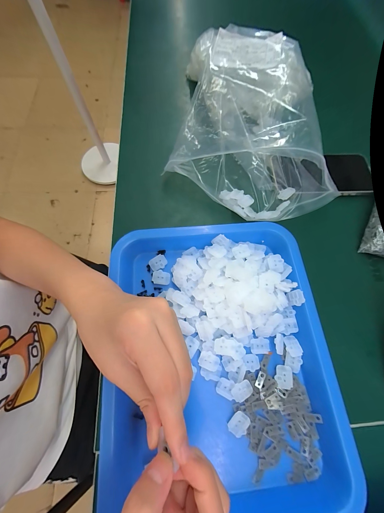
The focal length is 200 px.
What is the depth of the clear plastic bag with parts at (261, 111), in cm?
30.4
